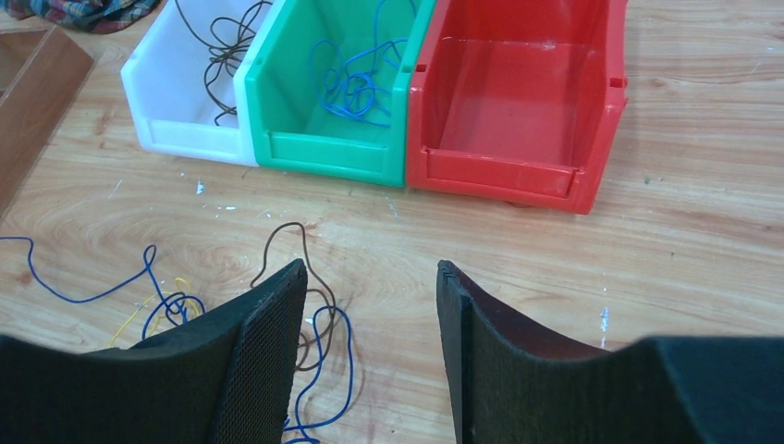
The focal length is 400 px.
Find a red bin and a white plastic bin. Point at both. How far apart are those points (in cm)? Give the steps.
Red bin: pixel (518, 92), depth ~ 32.3 cm
White plastic bin: pixel (175, 110), depth ~ 35.9 cm
Gap in the image plane ~ 30.0 cm
Depth gap = 35.9 - 32.3 = 3.6 cm
Total distance = sqrt(gap in the image plane**2 + depth gap**2) = sqrt(30.0**2 + 3.6**2) = 30.2 cm
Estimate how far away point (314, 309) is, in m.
0.282
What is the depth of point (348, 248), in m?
0.297
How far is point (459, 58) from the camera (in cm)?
33.8
